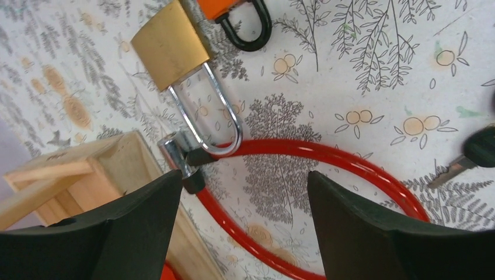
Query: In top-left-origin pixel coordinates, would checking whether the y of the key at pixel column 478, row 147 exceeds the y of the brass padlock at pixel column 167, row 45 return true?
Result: Yes
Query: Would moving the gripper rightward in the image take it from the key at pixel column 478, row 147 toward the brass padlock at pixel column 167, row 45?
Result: No
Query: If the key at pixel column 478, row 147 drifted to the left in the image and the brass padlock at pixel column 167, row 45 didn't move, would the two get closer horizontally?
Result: Yes
